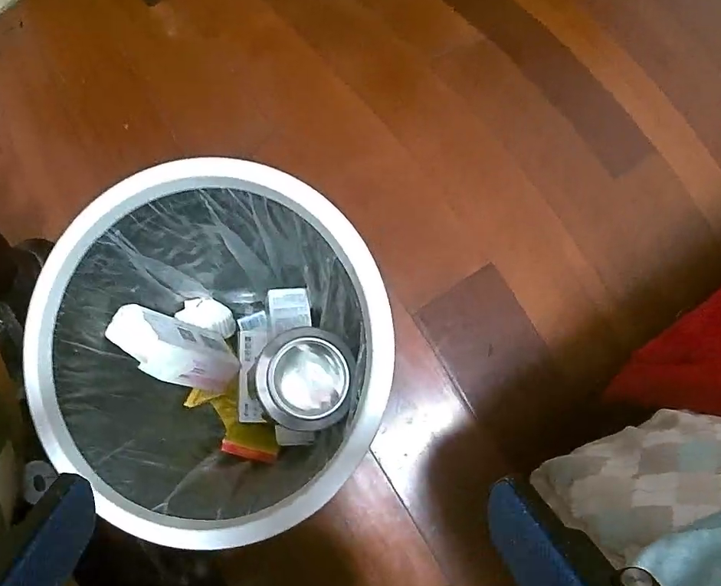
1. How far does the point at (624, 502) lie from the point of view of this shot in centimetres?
Roughly 21.3cm.
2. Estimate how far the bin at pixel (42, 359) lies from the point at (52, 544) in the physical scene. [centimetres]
Close to 24.5cm.
